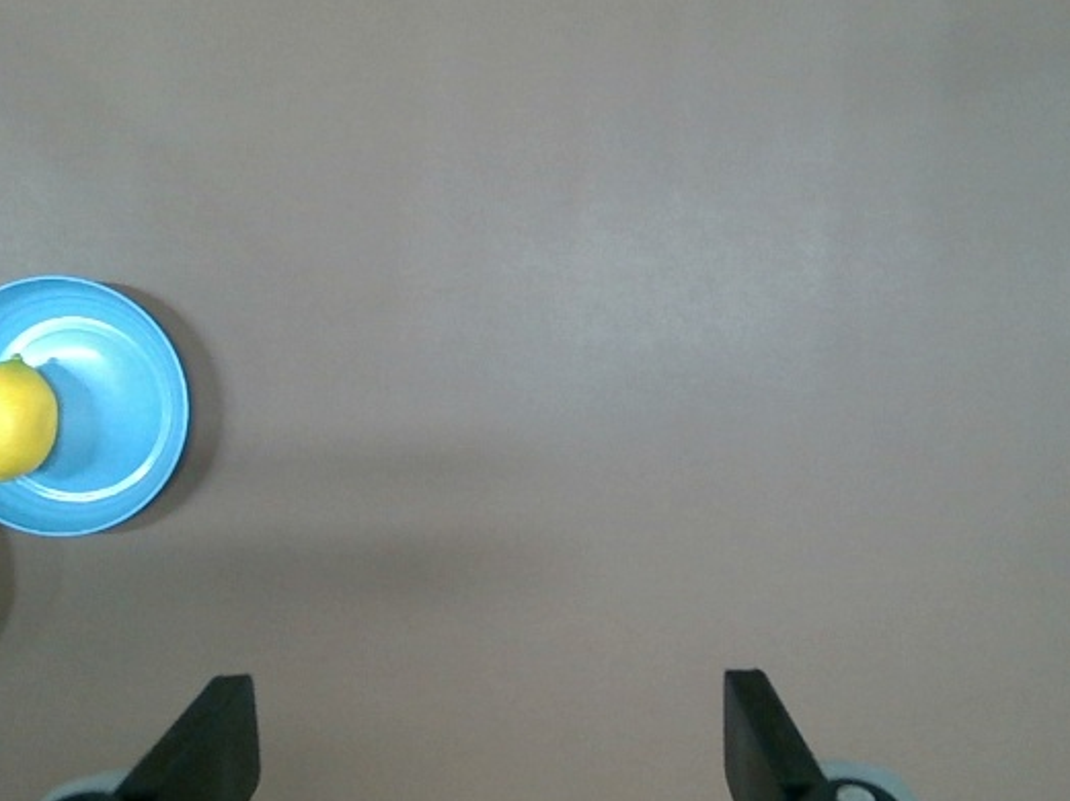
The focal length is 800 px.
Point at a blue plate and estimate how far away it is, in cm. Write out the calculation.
Pixel: (109, 360)
Edges: (56, 278), (56, 535)
Span in the image = 535 - 278 = 257 px
True span ≈ 19.9 cm
Depth = focal length * true span / span in the image = 800 * 19.9 / 257 = 61.9 cm
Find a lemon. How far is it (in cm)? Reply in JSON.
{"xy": [3, 420], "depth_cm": 56.4}
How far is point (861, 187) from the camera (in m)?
0.621
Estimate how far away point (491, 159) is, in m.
0.618
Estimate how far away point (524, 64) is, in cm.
61.3
